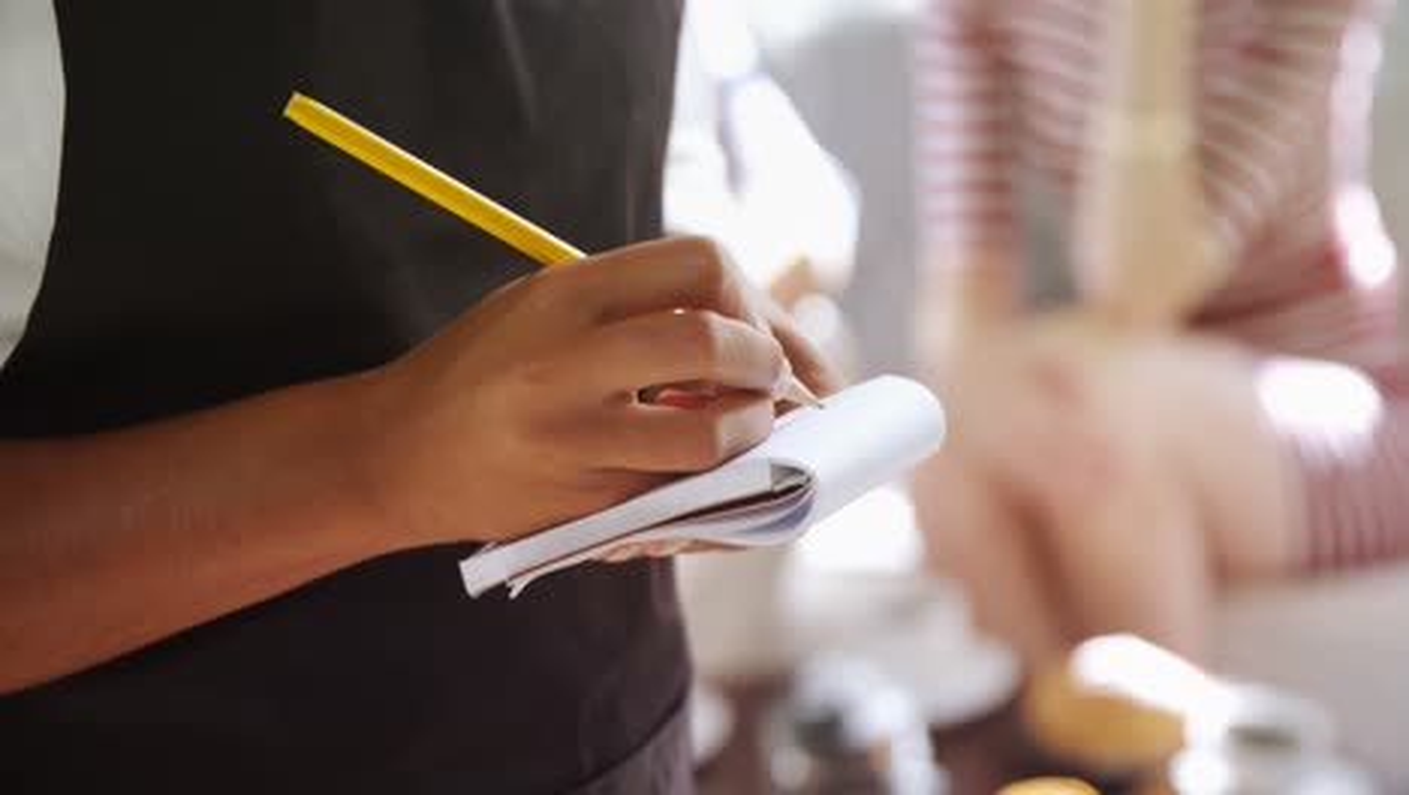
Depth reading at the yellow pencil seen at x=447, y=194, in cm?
81.6

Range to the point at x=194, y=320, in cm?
85.8

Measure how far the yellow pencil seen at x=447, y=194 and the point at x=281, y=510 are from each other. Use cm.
10.6

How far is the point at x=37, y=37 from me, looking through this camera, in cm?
81.7

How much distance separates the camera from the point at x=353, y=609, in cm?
90.7

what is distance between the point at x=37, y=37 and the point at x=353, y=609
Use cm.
21.2

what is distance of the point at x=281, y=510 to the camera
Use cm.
82.8

